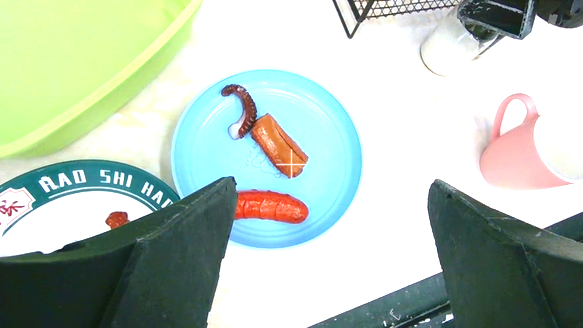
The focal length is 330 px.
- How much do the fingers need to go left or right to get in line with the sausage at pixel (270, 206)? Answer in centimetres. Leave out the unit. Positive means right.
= -5.8
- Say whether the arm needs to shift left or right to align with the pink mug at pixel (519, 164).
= right
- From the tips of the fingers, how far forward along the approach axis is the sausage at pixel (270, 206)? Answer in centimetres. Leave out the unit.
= 8.2
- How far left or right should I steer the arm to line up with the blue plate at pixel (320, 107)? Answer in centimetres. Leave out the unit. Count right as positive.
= -1.0
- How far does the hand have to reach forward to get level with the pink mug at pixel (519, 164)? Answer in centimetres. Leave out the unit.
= 13.9
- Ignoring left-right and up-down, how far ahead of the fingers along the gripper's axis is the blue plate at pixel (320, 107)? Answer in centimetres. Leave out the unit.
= 20.4
